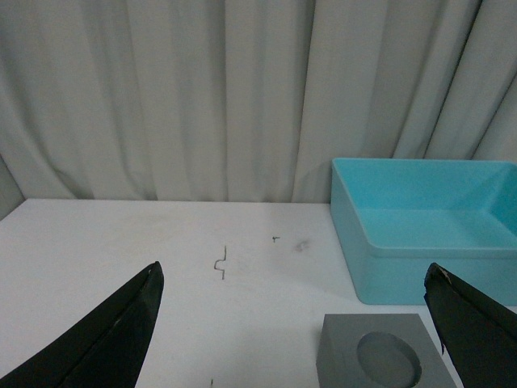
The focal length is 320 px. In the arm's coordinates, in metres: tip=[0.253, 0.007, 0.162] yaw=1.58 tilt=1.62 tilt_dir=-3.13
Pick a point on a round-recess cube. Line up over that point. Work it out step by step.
Round-recess cube: pixel (384, 360)
Where the gripper would land: below the image
Error right in the image ≈ 0.107 m
Error up in the image ≈ 0.099 m
Image right, in the arm's axes = (cos(yaw), sin(yaw)) = (cos(1.58), sin(1.58)) = (-0.009, 1.000)
Image up, in the arm's axes = (-sin(yaw), cos(yaw)) = (-1.000, -0.009)
Move = error right × image right + error up × image up = 0.107 × (-0.009, 1.000) + 0.099 × (-1.000, -0.009) = (-0.100, 0.106) m
New position = tip + move = (0.253, 0.007) + (-0.100, 0.106) = (0.153, 0.113) m
Length of the move = √((-0.100)² + 0.106²) = 0.146 m
Lined up before moving (within 0.02 m)? 0.146 ≥ 0.02, so no
